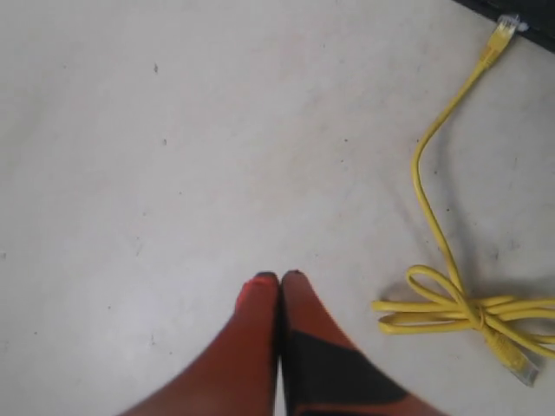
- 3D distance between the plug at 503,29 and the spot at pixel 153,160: 26 centimetres.
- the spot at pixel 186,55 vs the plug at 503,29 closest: The plug at 503,29.
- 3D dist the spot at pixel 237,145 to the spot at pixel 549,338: 24 centimetres.
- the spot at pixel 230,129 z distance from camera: 32 centimetres.
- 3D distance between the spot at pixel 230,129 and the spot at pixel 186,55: 7 centimetres.
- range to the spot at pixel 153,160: 33 centimetres.
